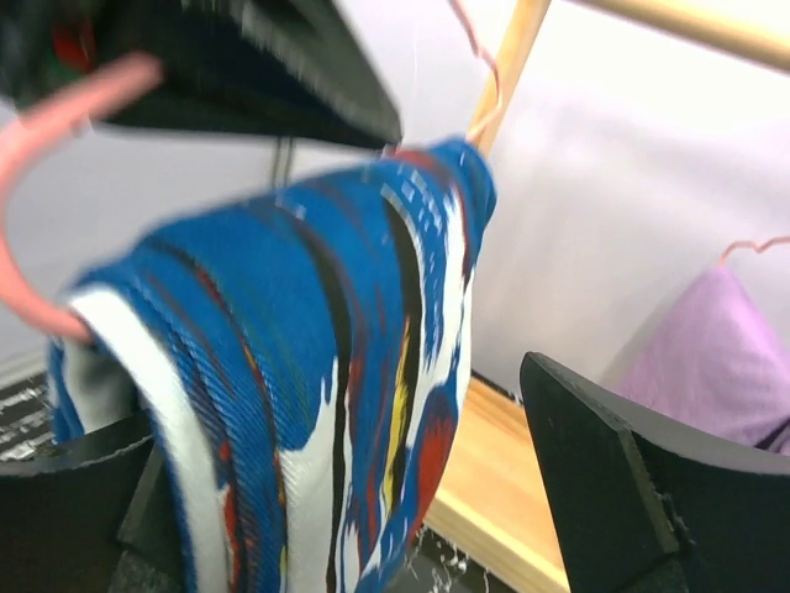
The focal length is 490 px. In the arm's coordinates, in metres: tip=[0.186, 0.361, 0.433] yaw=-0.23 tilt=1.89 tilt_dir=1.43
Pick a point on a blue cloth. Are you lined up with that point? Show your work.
Blue cloth: pixel (286, 328)
Going straight down, the gripper lands at: (394, 364)
Gap right in the image ≈ -0.030 m
Gap up in the image ≈ -0.035 m (measured in the arm's xy plane; from this camera angle, the point appears above the landing spot)
Image right, in the arm's axes = (cos(yaw), sin(yaw)) = (cos(-0.23), sin(-0.23)) = (0.974, -0.228)
Image up, in the arm's axes = (-sin(yaw), cos(yaw)) = (0.228, 0.974)
Move = gap right × image right + gap up × image up = -0.030 × (0.974, -0.228) + (-0.035) × (0.228, 0.974) = (-0.037, -0.027) m
New position = tip + move = (0.186, 0.361) + (-0.037, -0.027) = (0.149, 0.334) m
Distance to move = √((-0.037)² + (-0.027)²) = 0.046 m
Lined up (within 0.02 m)? 0.046 ≥ 0.02, so no
